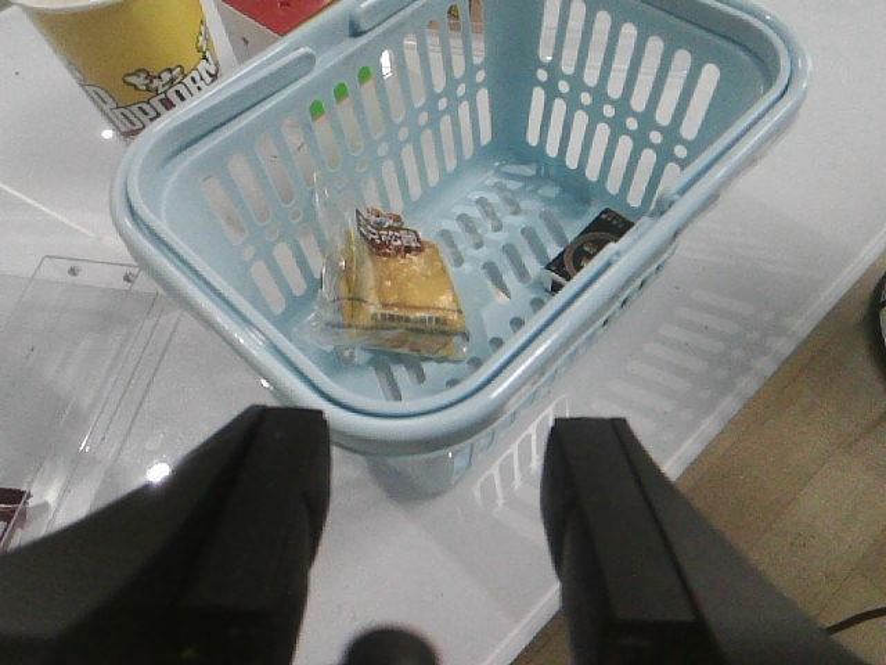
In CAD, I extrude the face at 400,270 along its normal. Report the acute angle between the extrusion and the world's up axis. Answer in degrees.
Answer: 29
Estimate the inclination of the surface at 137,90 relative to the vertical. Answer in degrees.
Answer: 6
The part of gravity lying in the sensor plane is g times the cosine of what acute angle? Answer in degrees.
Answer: 60
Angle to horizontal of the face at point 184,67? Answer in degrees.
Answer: 84
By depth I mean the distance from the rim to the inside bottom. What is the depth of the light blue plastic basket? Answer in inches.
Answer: 7.2
